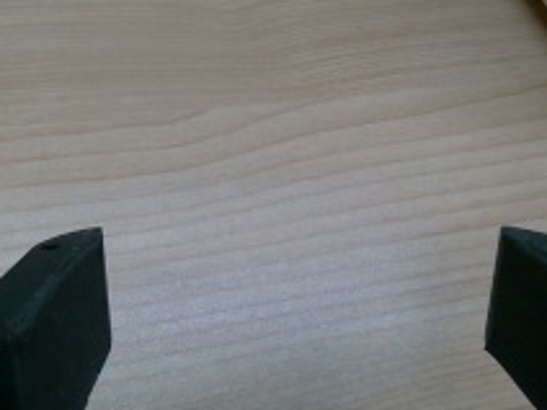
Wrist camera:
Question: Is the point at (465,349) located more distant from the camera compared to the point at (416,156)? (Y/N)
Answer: N

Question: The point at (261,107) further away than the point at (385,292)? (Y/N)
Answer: Y

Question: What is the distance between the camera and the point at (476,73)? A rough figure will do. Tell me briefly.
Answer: From where the picture was taken, the point at (476,73) is about 20 cm away.

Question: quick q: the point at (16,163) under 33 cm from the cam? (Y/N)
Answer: Y

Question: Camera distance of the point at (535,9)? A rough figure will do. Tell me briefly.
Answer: The camera sees the point at (535,9) at a depth of 22 cm.

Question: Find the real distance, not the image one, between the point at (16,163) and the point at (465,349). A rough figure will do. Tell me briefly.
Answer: A string stretched from the point at (16,163) to the point at (465,349) would measure 13 cm.

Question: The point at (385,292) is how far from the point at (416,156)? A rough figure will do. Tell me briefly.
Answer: Between the point at (416,156) and the point at (385,292), the distance is 5 cm.

